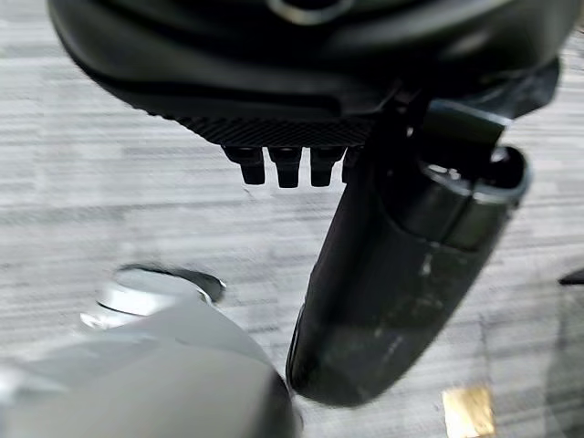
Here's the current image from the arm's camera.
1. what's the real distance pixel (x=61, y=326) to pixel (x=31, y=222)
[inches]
approx. 8.5 in
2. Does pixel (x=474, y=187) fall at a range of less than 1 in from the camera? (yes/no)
no
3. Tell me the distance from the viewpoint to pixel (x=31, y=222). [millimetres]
approx. 546 mm
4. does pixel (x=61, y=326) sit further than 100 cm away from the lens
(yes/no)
no
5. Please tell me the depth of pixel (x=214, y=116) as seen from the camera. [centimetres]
approx. 6.6 cm
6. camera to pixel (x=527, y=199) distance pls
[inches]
approx. 27.7 in
